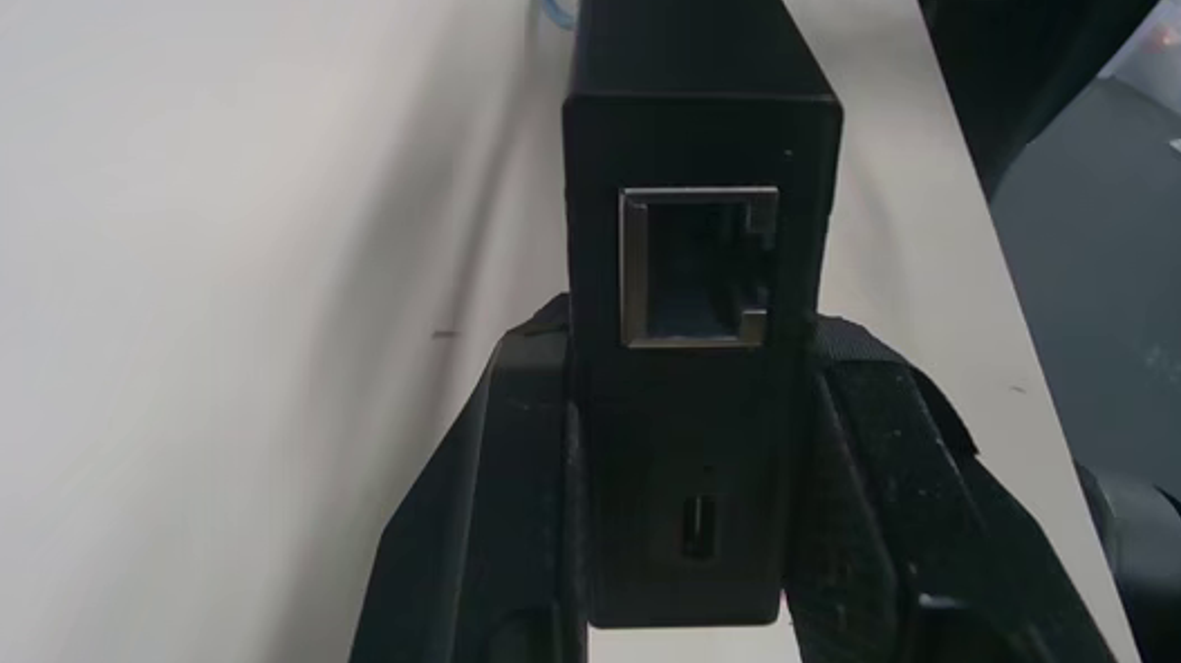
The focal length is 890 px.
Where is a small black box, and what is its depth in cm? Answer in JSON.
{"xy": [702, 110], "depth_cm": 6.9}
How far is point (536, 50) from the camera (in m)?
0.313
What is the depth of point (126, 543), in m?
0.156
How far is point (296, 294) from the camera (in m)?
0.207
